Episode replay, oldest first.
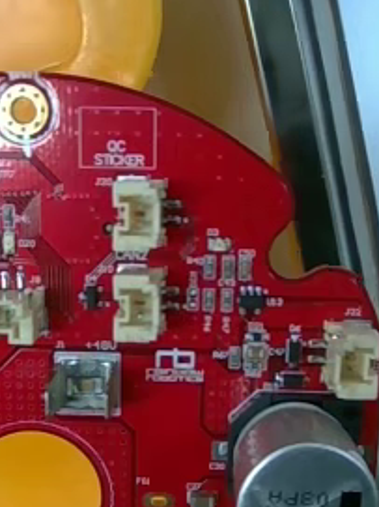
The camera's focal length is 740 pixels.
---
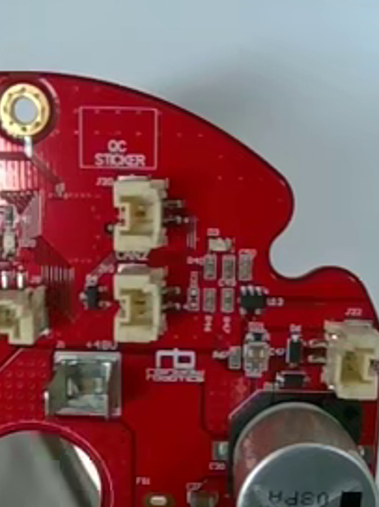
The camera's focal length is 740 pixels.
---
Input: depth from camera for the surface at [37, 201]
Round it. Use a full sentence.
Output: The surface at [37, 201] sits 10 cm from the camera.
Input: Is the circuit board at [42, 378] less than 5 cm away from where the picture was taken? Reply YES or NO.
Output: NO.
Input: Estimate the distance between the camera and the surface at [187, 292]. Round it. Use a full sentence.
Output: Along the camera's viewing axis, the surface at [187, 292] is 10 cm out.
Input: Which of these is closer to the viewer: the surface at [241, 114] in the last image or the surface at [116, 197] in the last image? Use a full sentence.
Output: Between the surface at [241, 114] in the last image and the surface at [116, 197] in the last image, the one more in the foreground is the surface at [116, 197] in the last image.
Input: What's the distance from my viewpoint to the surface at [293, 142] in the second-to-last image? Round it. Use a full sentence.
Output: From the lens, the surface at [293, 142] in the second-to-last image is about 18 cm away.
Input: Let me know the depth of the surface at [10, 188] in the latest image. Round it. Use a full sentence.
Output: The camera depth at the surface at [10, 188] in the latest image is 9 cm.
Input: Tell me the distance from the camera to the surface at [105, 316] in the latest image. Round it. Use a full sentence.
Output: The depth of the surface at [105, 316] in the latest image is 10 cm.
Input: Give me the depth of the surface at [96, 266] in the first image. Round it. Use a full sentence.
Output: The camera sees the surface at [96, 266] in the first image at a depth of 10 cm.
